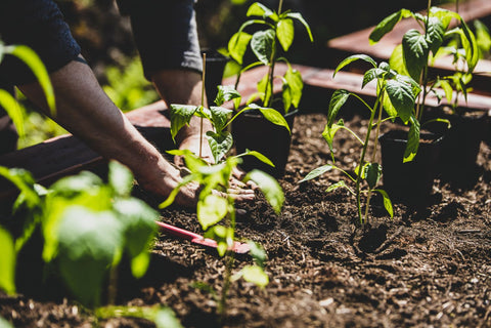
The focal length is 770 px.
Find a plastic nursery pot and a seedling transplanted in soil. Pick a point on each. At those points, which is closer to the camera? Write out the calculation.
Plastic nursery pot: pixel (409, 172), depth: about 126.9 cm
Seedling transplanted in soil: pixel (394, 106), depth: about 106.5 cm
Depths: 106.5 < 126.9
Closer: seedling transplanted in soil
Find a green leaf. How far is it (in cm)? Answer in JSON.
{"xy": [87, 250], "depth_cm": 79.5}
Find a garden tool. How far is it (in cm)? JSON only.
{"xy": [199, 238], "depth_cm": 115.1}
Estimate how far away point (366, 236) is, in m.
1.180
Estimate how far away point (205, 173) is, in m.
0.937
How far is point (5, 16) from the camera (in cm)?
109.8
